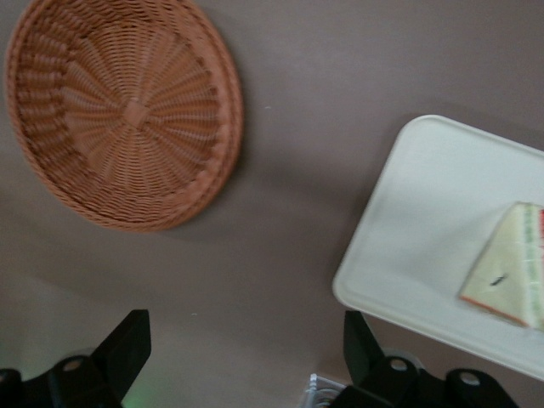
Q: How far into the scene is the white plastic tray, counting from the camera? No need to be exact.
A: 15 in
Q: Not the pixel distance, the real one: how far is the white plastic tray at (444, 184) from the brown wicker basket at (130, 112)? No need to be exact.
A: 16 in
